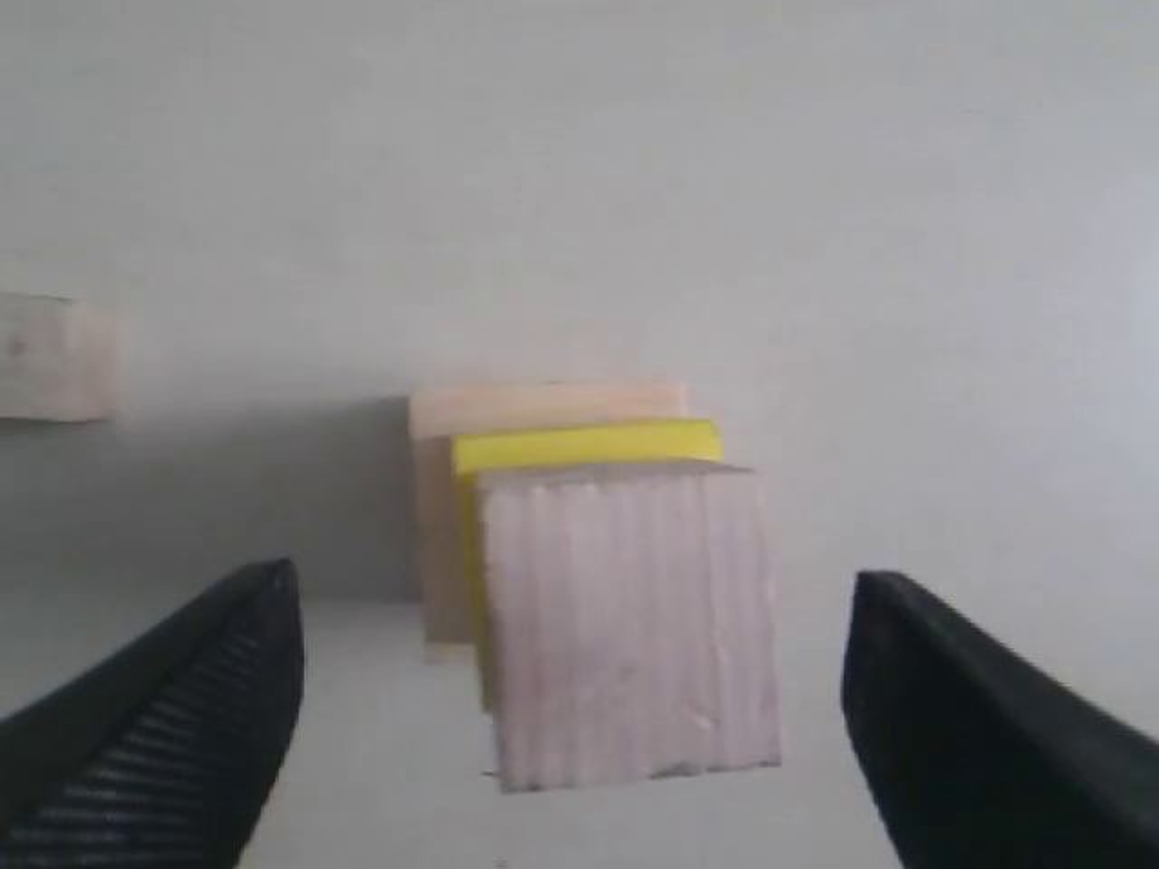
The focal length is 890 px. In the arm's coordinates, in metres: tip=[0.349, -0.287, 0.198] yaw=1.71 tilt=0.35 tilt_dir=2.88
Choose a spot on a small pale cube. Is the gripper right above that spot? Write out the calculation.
Small pale cube: at (629, 571)
Going straight down, the gripper lands at: (561, 580)
Gap right in the picture ≈ 0.011 m
Gap up in the picture ≈ 0.001 m
Picture right, in the arm's axes = (cos(yaw), sin(yaw)) = (cos(1.71), sin(1.71)) = (-0.139, 0.990)
Picture up, in the arm's axes = (-sin(yaw), cos(yaw)) = (-0.990, -0.139)
Move = gap right × picture right + gap up × picture up = 0.011 × (-0.139, 0.990) + 0.001 × (-0.990, -0.139) = (-0.003, 0.011) m
Target = tip + move = (0.349, -0.287) + (-0.003, 0.011) = (0.346, -0.276) m
Distance to move = √((-0.003)² + 0.011²) = 0.011 m
Lined up (within 0.02 m)? 0.011 < 0.02, so yes
